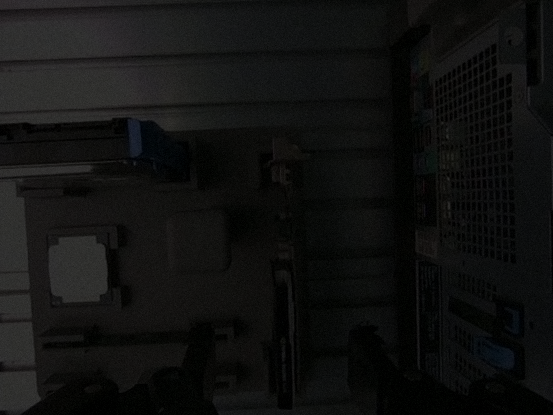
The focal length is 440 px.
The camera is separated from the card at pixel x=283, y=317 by 269 mm.
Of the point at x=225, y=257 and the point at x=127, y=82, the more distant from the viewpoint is the point at x=127, y=82.
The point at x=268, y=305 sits 346 mm from the camera.
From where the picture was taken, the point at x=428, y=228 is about 316 mm away.
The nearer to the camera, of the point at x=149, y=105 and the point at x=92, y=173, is the point at x=92, y=173.
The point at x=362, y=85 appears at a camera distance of 349 mm.
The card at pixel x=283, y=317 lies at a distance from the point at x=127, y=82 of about 219 mm.
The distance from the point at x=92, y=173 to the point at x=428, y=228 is 228 mm.
